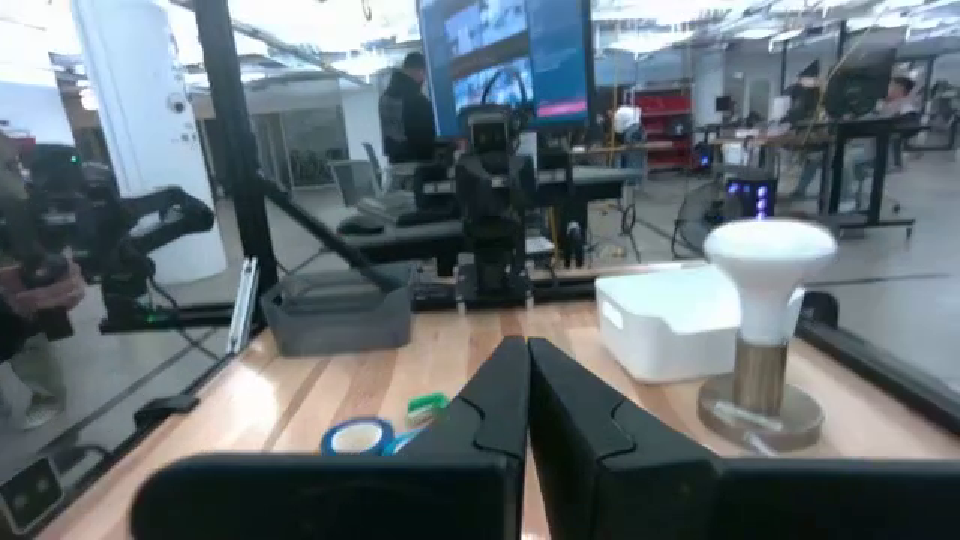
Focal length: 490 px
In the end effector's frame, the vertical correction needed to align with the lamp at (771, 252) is 0.058 metres down.
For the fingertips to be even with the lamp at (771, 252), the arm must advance 0.251 metres.
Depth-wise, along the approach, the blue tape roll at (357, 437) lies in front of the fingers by 0.249 metres.
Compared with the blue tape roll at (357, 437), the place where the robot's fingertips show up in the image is higher.
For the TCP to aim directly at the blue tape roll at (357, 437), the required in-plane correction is 0.118 metres left and 0.226 metres down.
